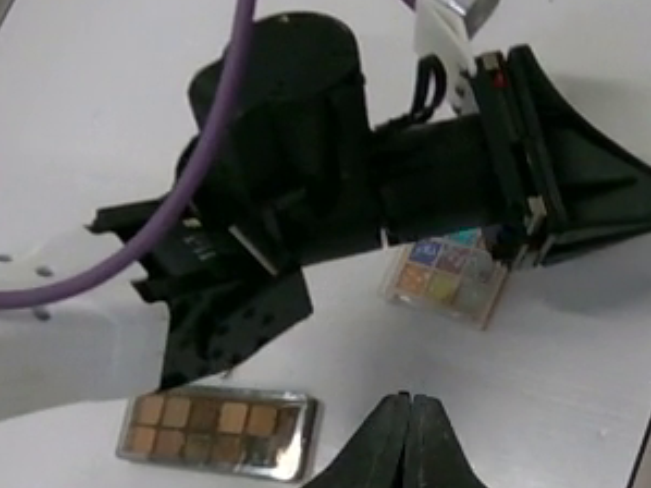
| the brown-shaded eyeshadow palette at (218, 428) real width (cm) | 5.2 |
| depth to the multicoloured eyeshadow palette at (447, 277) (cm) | 51.5 |
